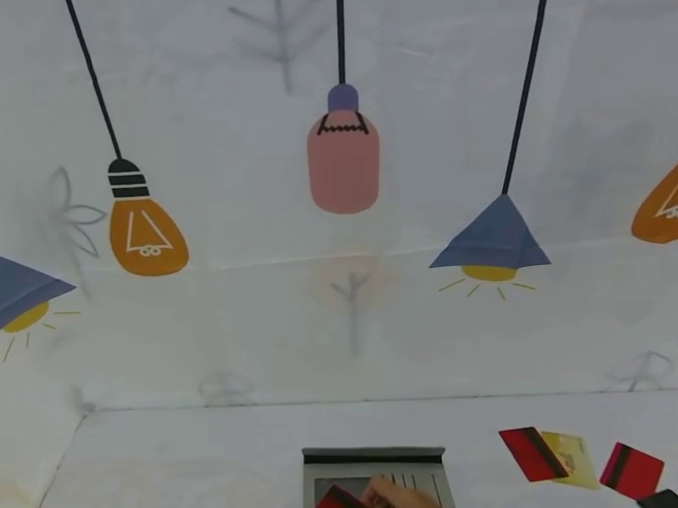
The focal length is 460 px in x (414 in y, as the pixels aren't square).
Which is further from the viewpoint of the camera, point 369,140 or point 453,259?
point 453,259

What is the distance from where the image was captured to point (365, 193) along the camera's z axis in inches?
20.90

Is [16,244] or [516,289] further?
[516,289]

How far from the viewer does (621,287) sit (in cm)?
63.8

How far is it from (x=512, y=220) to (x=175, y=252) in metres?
0.402

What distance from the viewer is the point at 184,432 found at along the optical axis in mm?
685

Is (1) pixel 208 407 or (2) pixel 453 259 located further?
(1) pixel 208 407

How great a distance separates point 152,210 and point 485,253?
40.7 centimetres

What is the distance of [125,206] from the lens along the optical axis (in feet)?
1.698

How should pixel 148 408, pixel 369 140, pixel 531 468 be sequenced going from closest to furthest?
pixel 369 140, pixel 531 468, pixel 148 408

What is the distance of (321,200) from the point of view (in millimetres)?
532

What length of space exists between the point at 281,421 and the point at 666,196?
591mm

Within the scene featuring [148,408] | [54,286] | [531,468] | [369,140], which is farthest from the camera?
[148,408]

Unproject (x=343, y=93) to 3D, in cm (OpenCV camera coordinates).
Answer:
(0.3, -17.7, 47.3)

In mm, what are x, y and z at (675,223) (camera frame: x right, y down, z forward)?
(381, -37, 593)

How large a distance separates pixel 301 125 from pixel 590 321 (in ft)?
1.597

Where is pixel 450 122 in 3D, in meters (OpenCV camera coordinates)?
(0.109, -0.147, 0.496)

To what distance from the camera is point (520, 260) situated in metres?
0.600

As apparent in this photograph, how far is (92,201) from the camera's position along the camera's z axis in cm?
51.8

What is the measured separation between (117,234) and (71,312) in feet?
0.549

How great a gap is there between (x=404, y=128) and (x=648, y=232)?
0.324m

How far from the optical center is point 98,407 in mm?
709

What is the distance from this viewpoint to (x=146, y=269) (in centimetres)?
56.7
